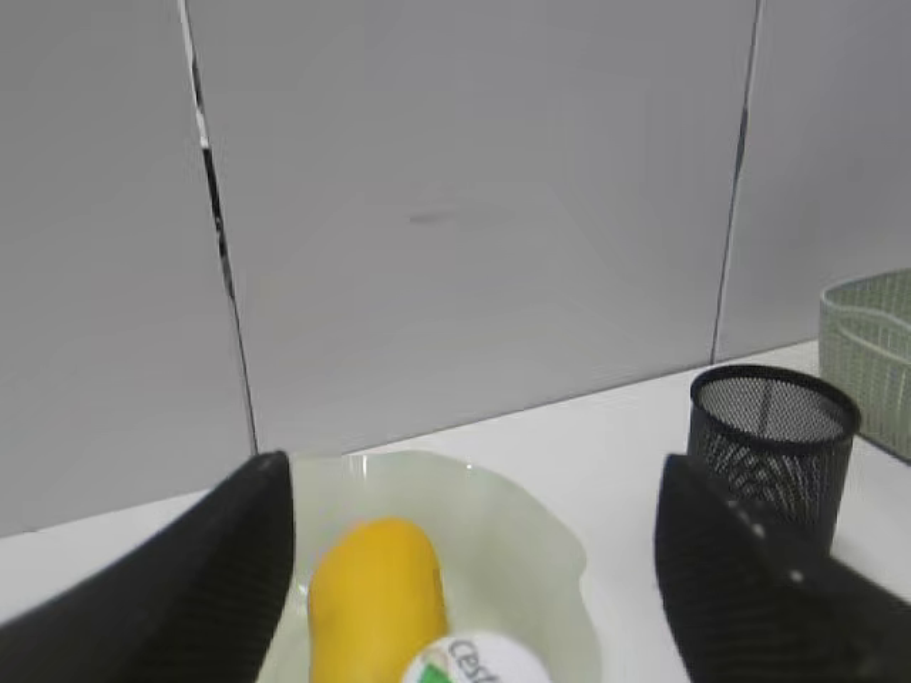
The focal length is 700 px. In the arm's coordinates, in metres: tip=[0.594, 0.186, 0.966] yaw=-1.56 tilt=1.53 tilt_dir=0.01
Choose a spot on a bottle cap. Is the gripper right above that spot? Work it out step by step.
Bottle cap: pixel (477, 663)
Going straight down, the gripper lands at: (466, 674)
Offset right in the image ≈ 0.003 m
Offset up in the image ≈ 0.002 m
Image right, in the arm's axes = (cos(yaw), sin(yaw)) = (cos(-1.56), sin(-1.56)) = (0.011, -1.000)
Image up, in the arm's axes = (-sin(yaw), cos(yaw)) = (1.000, 0.011)
Move = offset right × image right + offset up × image up = 0.003 × (0.011, -1.000) + 0.002 × (1.000, 0.011) = (0.002, -0.003) m
New position = tip + move = (0.594, 0.186) + (0.002, -0.003) = (0.596, 0.183) m
Distance to move = √(0.002² + (-0.003)²) = 0.004 m
Lined up (within 0.02 m)? 0.004 < 0.02, so yes
